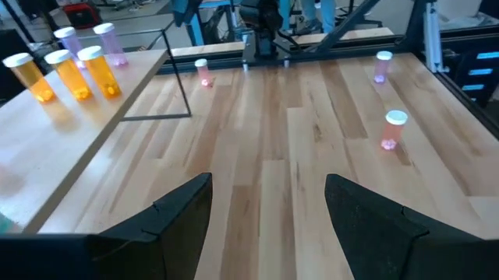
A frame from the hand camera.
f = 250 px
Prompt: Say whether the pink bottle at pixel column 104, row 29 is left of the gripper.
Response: Yes.

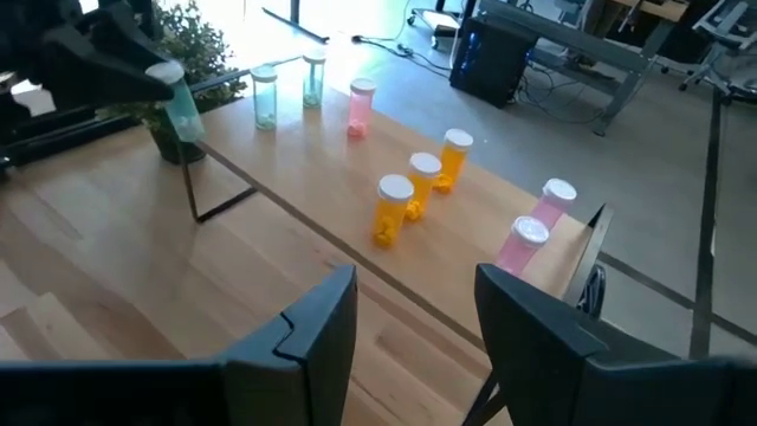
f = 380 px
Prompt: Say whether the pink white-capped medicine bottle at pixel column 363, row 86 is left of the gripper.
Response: Yes.

